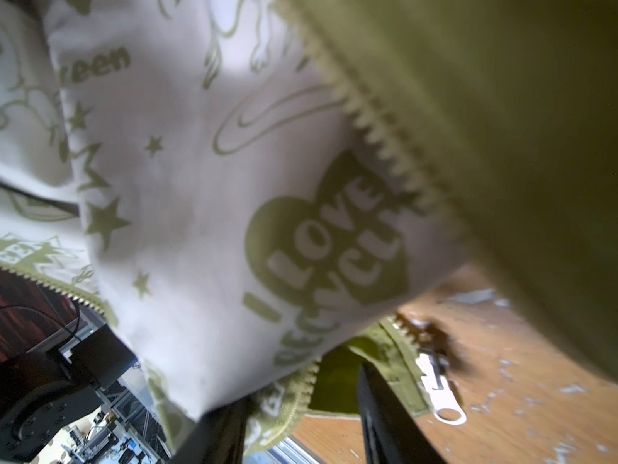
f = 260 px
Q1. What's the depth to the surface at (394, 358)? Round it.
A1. 5 inches

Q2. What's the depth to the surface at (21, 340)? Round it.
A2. 20 inches

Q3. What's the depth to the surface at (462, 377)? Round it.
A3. 5 inches

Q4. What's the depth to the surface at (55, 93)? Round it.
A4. 3 inches

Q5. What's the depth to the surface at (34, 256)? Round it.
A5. 4 inches

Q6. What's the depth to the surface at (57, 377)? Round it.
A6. 10 inches

